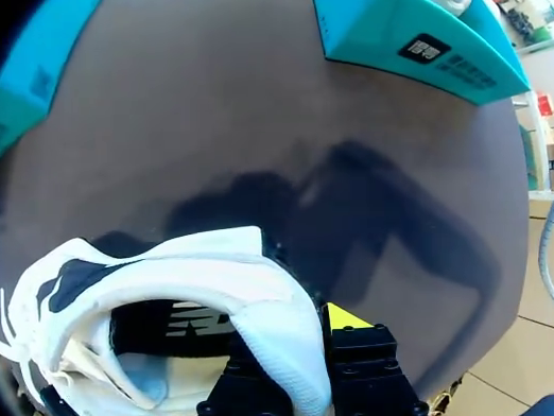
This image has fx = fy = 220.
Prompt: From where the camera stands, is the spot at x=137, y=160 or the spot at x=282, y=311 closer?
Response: the spot at x=282, y=311

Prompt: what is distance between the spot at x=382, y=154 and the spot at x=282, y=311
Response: 0.232 m

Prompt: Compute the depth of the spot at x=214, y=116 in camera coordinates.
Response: 0.211 m

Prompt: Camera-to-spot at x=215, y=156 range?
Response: 0.211 m

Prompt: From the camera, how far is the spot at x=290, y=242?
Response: 0.222 m

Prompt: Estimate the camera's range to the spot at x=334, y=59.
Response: 0.231 m

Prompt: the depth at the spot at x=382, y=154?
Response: 0.240 m

